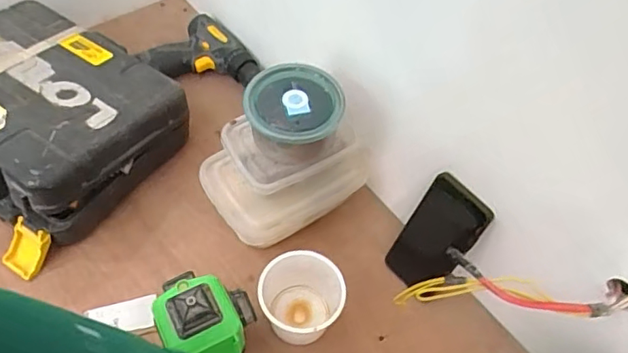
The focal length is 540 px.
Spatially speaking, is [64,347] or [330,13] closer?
[64,347]

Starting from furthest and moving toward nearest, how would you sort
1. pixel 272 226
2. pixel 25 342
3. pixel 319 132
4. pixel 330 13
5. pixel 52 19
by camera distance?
pixel 330 13
pixel 52 19
pixel 272 226
pixel 319 132
pixel 25 342

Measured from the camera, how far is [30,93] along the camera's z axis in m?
0.681

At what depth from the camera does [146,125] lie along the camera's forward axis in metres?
0.680

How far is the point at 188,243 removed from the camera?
2.317 ft

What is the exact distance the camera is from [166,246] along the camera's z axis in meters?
0.705

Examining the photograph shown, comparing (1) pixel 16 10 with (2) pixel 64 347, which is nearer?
(2) pixel 64 347

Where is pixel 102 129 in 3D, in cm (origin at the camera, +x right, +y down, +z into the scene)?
(-26.0, -5.8, 66.2)

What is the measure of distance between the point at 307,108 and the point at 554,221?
0.324m

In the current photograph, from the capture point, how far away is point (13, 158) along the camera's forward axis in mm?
601

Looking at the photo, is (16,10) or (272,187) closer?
(272,187)

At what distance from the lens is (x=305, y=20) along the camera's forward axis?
1.068 metres

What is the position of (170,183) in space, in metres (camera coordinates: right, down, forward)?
(-0.209, 0.010, 0.780)

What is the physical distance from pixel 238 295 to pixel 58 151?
0.892 feet

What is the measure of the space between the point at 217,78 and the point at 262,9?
23.9 centimetres

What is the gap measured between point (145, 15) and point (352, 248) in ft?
1.855

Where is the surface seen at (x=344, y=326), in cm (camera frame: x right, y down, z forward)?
(3.8, 18.7, 66.7)

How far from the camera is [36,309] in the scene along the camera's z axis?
34.2cm

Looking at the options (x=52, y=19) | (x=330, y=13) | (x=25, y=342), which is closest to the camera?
(x=25, y=342)

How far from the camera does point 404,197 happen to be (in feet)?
2.359

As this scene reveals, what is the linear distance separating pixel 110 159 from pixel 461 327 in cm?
48.1

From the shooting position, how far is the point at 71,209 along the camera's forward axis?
0.652m

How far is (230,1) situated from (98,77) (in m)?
0.373
